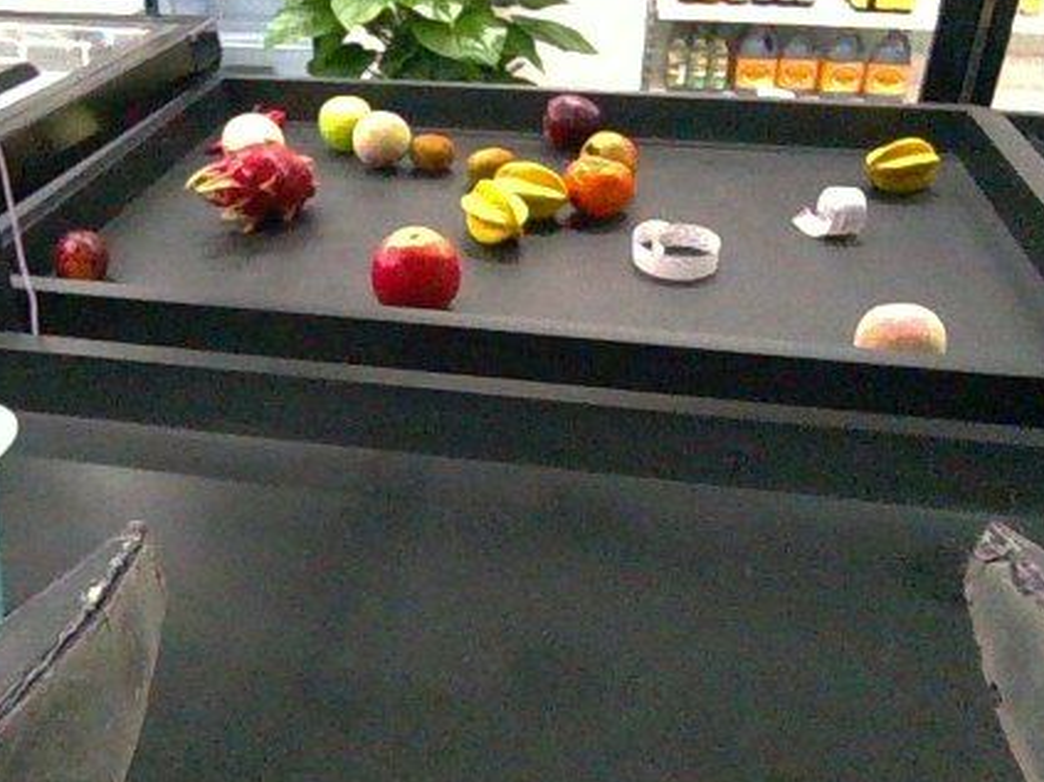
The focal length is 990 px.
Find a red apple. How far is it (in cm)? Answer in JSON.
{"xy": [415, 272], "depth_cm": 101.2}
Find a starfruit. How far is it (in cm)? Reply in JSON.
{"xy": [902, 166], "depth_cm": 128.9}
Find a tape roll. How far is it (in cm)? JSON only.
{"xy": [655, 240], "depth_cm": 114.7}
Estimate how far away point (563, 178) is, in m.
1.36
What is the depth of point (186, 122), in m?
1.46
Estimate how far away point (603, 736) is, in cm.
59.7
